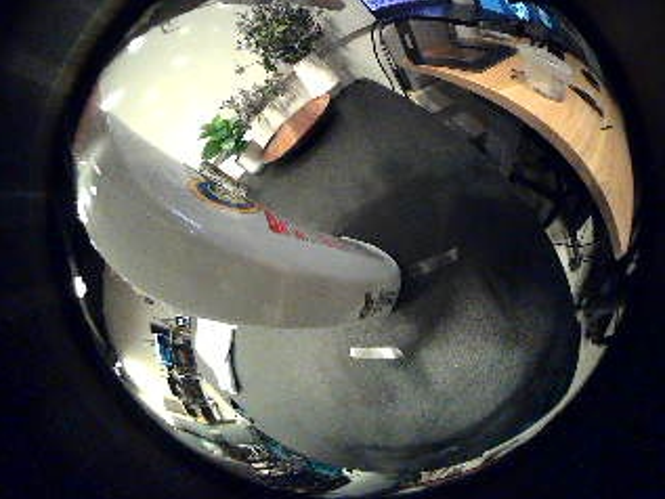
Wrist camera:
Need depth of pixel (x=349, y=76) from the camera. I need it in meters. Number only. 0.333
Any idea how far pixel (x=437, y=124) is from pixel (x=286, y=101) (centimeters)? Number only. 57.5
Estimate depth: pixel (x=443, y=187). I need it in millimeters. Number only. 124
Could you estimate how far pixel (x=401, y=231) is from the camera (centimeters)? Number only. 14.4
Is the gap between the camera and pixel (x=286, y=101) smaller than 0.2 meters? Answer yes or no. no
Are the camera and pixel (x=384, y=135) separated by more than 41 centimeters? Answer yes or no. no
